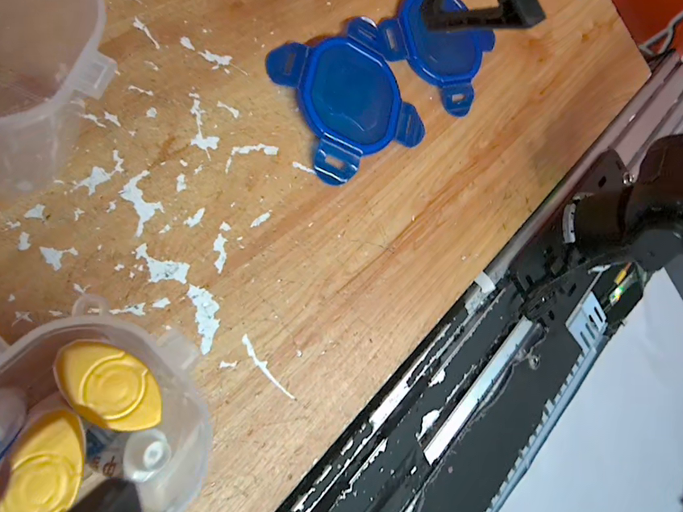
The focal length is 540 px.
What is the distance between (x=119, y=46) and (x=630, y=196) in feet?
1.296

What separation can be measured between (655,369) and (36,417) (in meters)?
0.522

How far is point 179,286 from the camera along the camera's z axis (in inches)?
13.45

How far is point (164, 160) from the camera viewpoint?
1.134ft

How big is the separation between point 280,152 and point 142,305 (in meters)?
0.125

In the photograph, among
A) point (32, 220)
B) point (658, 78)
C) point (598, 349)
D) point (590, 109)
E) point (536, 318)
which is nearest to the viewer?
point (32, 220)

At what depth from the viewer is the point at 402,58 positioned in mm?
428

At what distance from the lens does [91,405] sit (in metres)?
0.207

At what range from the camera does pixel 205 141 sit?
1.174ft

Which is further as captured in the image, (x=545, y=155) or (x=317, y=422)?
(x=545, y=155)

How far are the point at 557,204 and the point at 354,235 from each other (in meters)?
0.220

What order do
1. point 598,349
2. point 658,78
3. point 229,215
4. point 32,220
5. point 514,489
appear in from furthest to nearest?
point 658,78, point 598,349, point 514,489, point 229,215, point 32,220

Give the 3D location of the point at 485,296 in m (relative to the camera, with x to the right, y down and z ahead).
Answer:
(0.121, 0.030, 0.442)

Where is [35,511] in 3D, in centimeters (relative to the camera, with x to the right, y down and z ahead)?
(-9.5, 7.5, 19.6)

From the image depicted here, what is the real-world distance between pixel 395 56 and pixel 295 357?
23.2cm

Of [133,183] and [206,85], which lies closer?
[133,183]

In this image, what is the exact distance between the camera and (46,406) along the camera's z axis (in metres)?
0.218

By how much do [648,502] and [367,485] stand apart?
296 mm

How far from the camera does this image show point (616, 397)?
0.492m

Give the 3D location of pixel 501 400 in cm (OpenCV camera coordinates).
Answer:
(13.1, 10.7, 43.5)

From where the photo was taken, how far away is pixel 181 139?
0.351 m

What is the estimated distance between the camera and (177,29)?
1.173ft

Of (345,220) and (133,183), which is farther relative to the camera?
(345,220)
